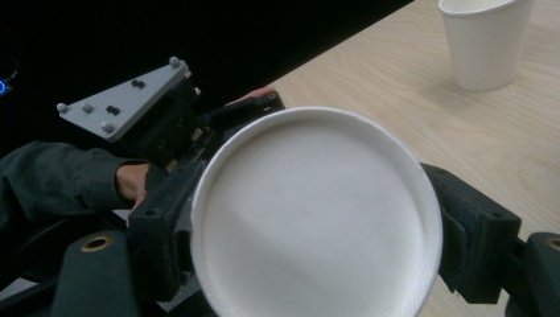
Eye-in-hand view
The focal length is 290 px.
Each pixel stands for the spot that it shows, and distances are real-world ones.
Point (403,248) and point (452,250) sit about 1.3 cm from each other.
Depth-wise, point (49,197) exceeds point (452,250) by 22.0 cm.
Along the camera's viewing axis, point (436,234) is 7.1 cm out.
